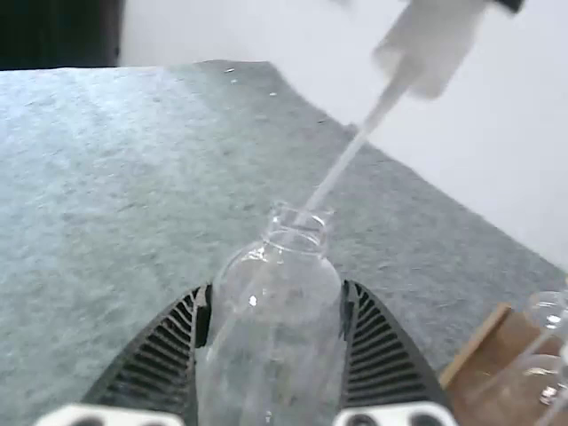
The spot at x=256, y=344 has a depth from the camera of 13 cm.
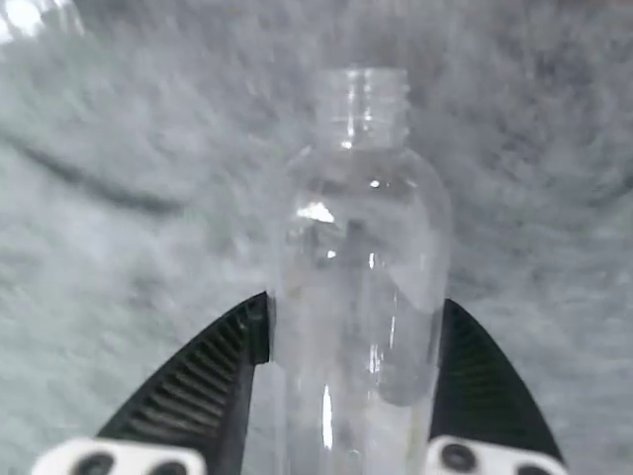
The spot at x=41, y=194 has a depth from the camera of 13 cm.
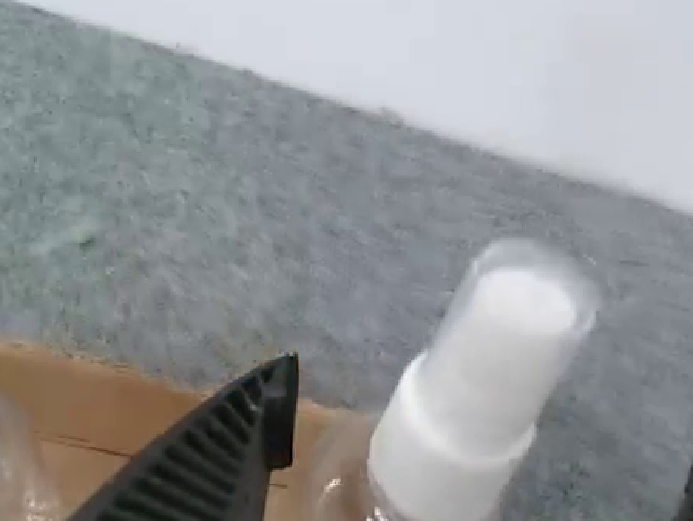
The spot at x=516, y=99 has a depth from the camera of 39 cm.
